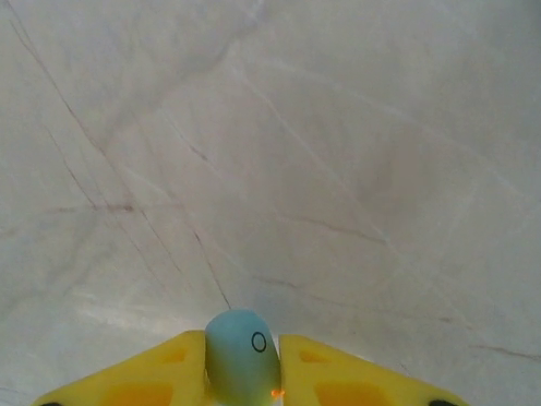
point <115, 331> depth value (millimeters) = 114
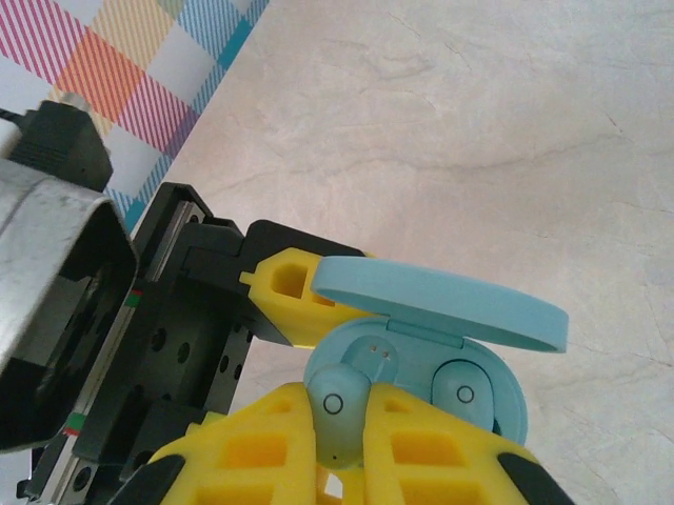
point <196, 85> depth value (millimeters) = 669
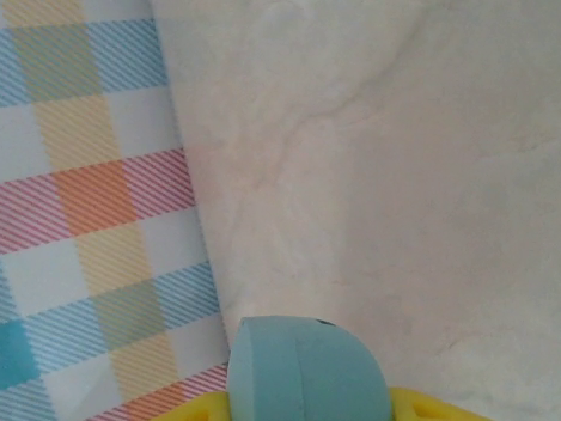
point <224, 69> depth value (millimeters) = 440
